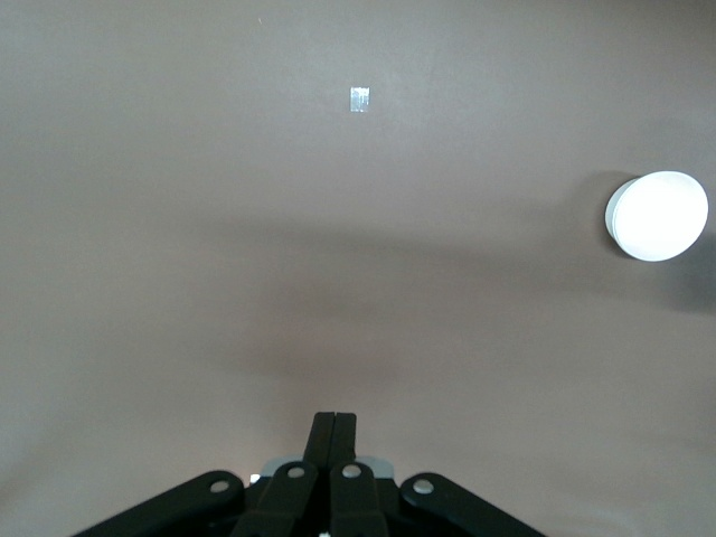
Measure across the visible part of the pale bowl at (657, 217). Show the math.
Real size ≈ 11.9 cm
Edges: (644, 175), (671, 257)
Size in pixels = √((671 − 644)² + (257 − 175)²) = 86 px
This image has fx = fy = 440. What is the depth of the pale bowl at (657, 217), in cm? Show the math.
Depth = focal length × real size / size in pixels = 440 × 11.9 / 86 = 60.9 cm
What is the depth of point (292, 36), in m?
0.558
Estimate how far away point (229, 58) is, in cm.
56.8
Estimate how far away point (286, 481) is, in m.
0.112
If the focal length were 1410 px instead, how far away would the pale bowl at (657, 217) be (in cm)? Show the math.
Depth = focal length × real size / size in pixels = 1410 × 11.9 / 86 = 195.1 cm
